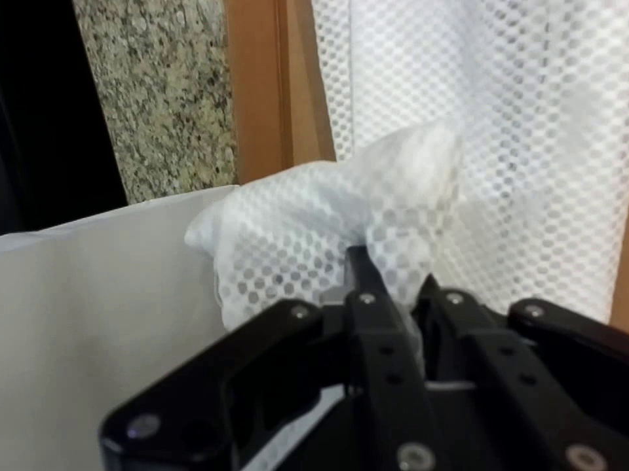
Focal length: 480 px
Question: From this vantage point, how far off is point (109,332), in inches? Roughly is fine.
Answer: 12 in

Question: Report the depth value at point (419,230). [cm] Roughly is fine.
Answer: 15 cm

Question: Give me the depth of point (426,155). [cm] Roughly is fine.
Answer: 15 cm

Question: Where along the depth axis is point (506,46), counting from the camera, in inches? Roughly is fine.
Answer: 9 in

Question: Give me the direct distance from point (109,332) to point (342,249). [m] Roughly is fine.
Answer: 0.21 m

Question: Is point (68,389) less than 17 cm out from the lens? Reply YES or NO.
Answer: NO

